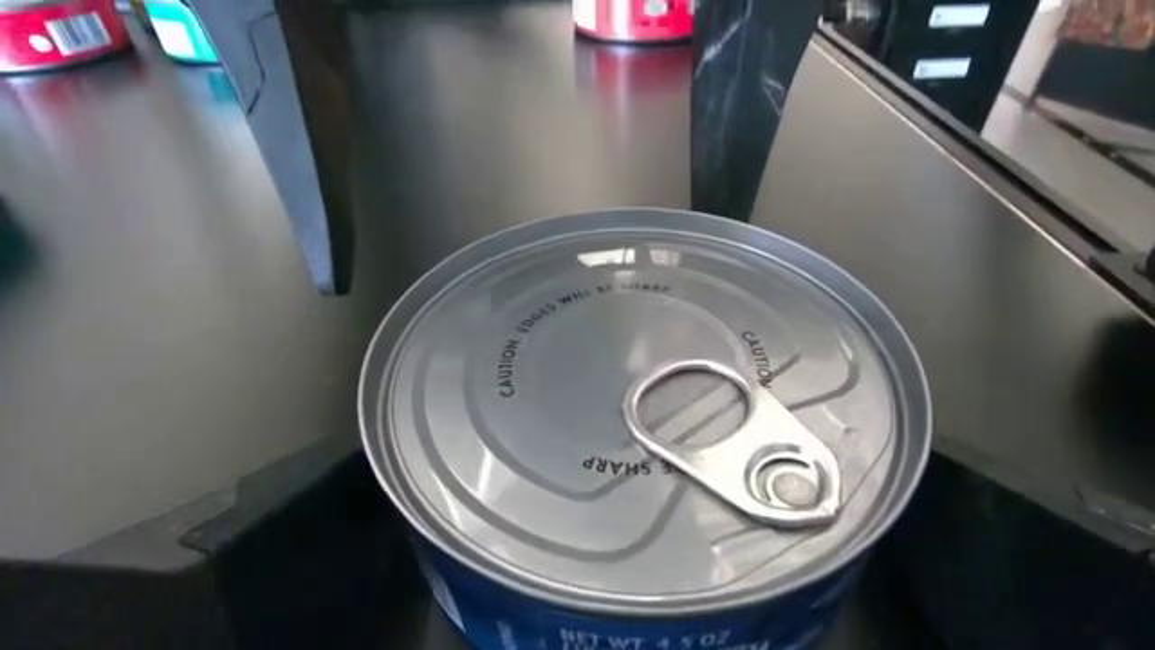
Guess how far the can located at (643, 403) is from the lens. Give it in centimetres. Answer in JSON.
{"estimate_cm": 8.4}
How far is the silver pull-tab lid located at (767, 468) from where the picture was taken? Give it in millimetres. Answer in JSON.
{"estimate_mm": 76}
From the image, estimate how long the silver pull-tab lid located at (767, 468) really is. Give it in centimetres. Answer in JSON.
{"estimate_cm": 3.0}
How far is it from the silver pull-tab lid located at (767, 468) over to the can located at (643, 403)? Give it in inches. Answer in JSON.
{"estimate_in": 0.7}
